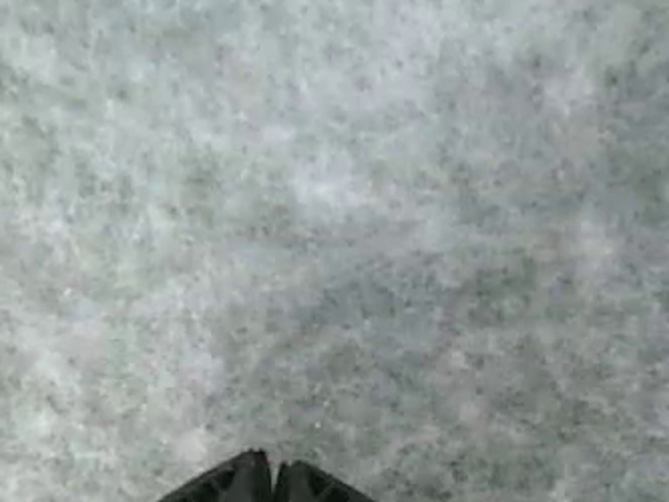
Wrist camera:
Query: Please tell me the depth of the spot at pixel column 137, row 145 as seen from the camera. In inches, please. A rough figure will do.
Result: 5 in
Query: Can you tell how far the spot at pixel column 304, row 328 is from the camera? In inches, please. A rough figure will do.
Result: 5 in
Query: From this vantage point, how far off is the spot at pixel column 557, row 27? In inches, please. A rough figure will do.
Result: 5 in
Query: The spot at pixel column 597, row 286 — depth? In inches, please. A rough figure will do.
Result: 5 in
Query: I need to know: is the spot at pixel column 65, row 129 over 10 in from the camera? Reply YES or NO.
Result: NO
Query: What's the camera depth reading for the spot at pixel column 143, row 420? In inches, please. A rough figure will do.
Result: 5 in
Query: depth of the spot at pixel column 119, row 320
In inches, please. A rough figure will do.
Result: 5 in
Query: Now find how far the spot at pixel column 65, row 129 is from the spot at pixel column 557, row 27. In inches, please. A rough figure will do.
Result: 3 in
